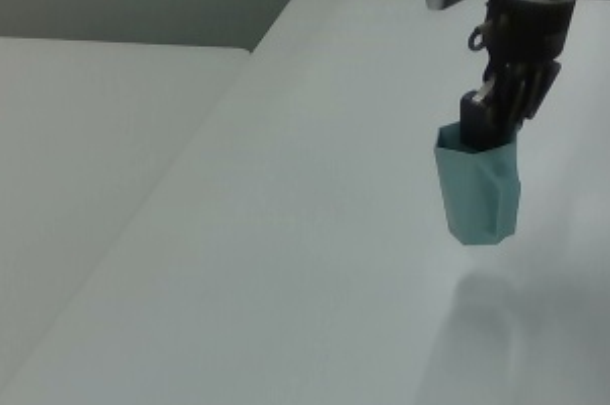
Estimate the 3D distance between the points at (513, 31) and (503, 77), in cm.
4.5
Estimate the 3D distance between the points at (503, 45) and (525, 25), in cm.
2.9
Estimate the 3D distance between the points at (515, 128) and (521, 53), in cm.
10.8
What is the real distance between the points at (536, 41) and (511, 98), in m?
0.068
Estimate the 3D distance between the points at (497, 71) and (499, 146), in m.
0.091
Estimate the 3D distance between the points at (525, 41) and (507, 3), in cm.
3.9
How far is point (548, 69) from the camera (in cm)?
117.7
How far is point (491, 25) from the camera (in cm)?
110.5
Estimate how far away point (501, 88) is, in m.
1.124
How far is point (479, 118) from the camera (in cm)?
113.9
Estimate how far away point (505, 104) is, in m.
1.160
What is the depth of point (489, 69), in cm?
112.2
